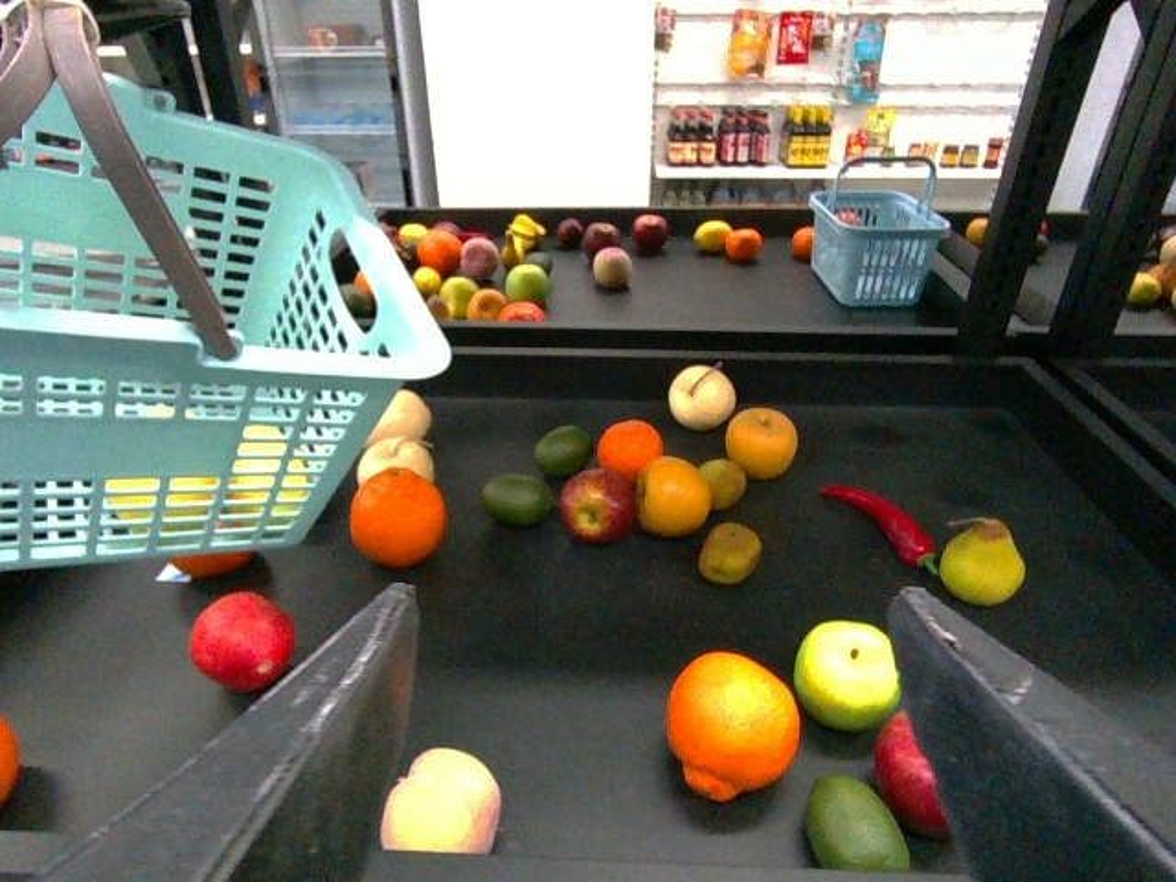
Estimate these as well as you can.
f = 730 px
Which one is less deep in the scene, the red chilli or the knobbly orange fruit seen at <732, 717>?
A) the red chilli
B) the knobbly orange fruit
B
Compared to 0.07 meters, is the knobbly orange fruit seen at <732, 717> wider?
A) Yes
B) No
A
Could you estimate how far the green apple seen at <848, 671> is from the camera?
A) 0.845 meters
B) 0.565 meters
B
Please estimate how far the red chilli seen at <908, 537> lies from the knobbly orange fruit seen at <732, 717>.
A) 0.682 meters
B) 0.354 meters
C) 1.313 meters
B
